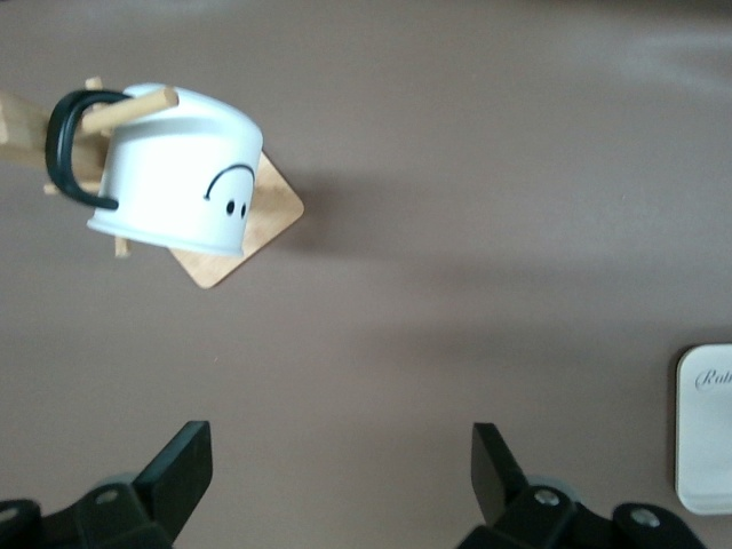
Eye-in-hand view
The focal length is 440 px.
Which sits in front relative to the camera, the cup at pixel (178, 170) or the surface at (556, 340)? the cup at pixel (178, 170)
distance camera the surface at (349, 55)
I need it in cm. 53.0cm
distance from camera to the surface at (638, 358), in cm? 56.3cm
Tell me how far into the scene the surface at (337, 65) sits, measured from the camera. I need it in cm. 53.0cm
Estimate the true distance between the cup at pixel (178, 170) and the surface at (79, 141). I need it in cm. 5.9cm
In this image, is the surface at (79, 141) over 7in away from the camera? yes
